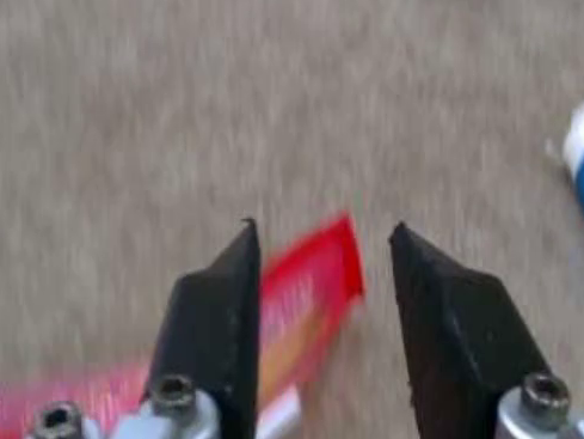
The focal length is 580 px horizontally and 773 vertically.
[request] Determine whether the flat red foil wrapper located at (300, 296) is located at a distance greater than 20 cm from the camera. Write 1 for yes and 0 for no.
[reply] 1
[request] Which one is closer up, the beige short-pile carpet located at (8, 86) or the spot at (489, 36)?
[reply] The beige short-pile carpet located at (8, 86).
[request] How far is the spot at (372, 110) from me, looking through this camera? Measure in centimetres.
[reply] 38.9 cm.
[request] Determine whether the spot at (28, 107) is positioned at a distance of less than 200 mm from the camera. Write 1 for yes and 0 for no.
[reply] 0
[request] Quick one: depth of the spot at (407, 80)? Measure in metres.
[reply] 0.417 m.
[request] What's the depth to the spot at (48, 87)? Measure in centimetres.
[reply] 33.8 cm.
